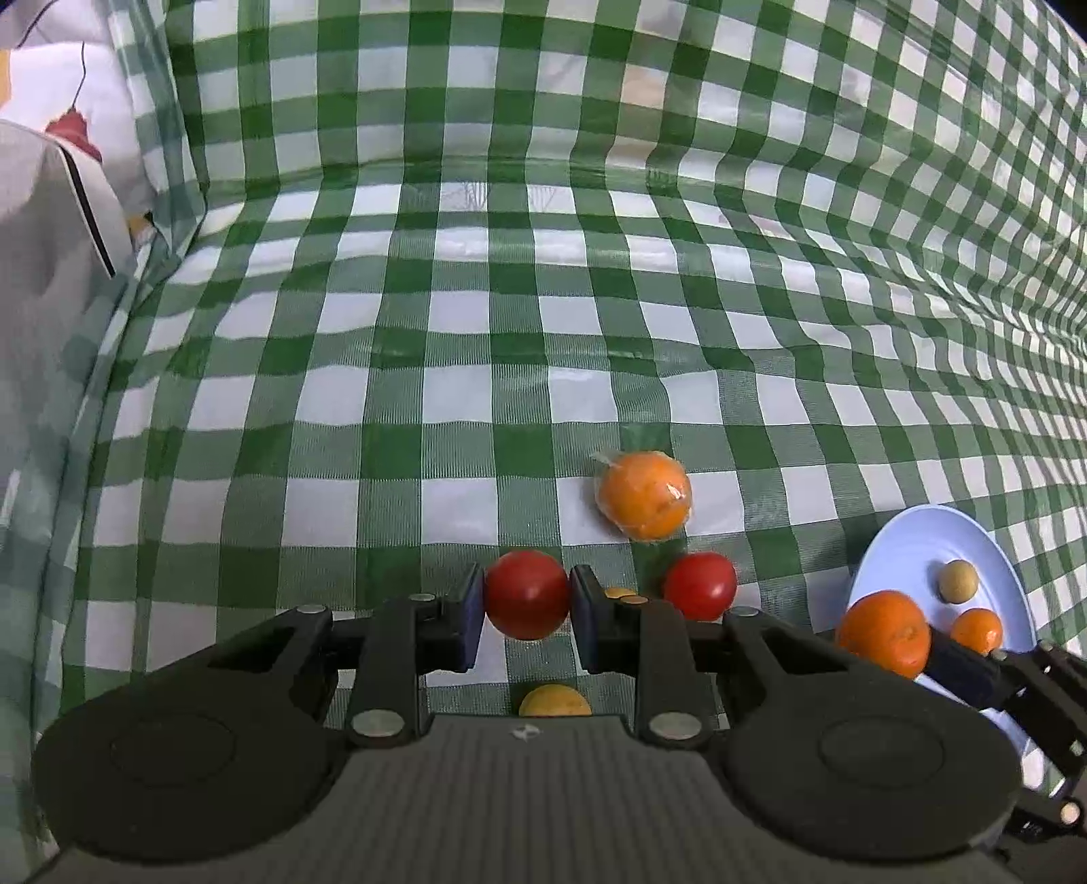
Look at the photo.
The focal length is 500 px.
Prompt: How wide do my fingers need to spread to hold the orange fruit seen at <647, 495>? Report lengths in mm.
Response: Approximately 40 mm.

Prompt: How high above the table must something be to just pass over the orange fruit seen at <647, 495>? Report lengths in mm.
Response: Approximately 25 mm.

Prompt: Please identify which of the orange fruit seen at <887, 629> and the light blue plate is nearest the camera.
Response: The orange fruit.

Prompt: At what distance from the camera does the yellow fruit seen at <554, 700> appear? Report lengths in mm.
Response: Approximately 168 mm.

